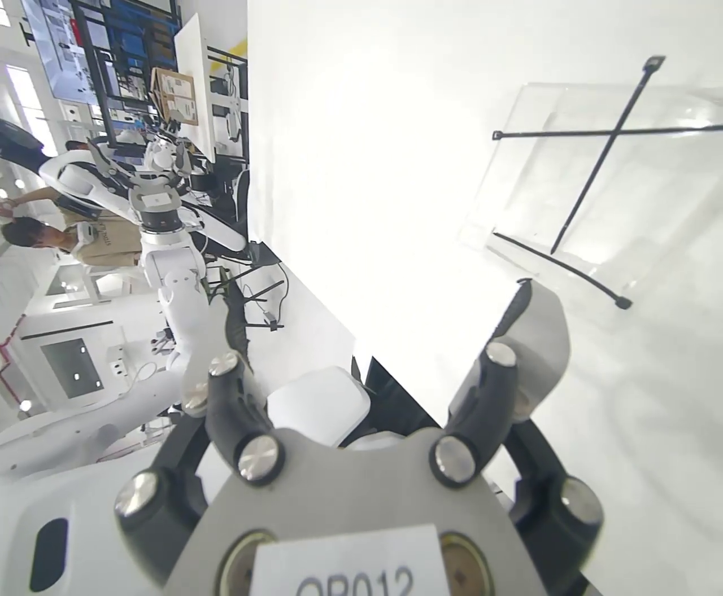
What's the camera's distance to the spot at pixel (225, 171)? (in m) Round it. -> I'd say 2.16 metres.
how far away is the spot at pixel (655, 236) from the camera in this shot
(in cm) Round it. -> 13 centimetres, roughly.
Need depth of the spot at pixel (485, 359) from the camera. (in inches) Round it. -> Somewhere near 3 inches.
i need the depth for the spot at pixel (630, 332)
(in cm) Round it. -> That's 15 centimetres.
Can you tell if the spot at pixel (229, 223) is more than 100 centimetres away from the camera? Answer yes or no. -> yes
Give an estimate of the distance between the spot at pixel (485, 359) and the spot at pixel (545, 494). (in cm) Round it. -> Around 4 centimetres.
